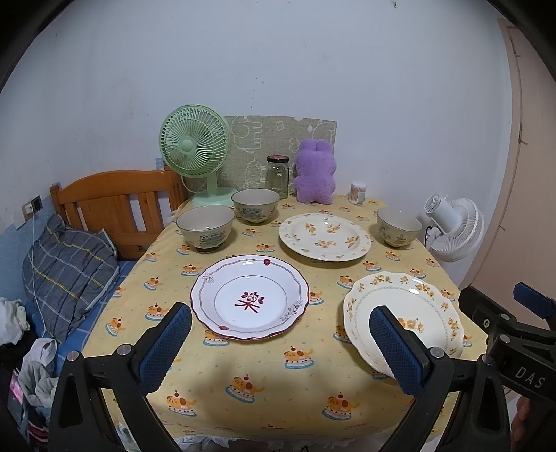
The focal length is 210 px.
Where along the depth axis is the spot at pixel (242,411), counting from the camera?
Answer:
18.1 centimetres
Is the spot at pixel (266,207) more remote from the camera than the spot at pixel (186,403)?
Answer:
yes
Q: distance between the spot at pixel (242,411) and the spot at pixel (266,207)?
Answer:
42.1 centimetres
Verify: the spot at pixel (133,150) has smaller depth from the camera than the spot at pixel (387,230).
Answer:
no
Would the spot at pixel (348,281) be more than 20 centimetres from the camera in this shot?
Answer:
yes
